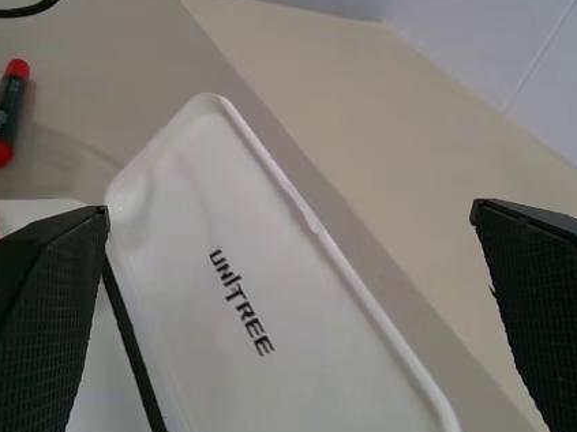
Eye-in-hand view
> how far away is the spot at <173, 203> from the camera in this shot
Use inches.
10
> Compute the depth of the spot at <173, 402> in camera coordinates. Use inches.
9
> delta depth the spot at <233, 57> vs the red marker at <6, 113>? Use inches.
9
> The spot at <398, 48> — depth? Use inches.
32
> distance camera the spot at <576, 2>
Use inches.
25
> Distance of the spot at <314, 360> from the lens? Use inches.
8
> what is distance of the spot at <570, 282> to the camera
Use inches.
3
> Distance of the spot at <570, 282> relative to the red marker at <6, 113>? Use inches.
14
